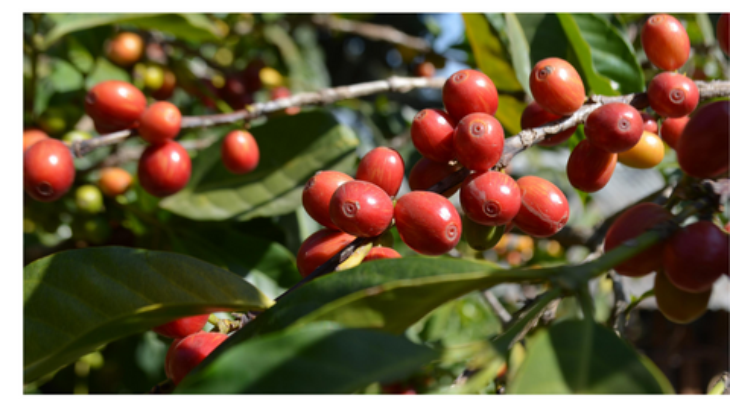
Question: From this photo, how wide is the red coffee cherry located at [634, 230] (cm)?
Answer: roughly 1.2 centimetres

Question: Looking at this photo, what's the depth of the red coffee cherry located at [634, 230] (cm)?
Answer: roughly 15.0 centimetres

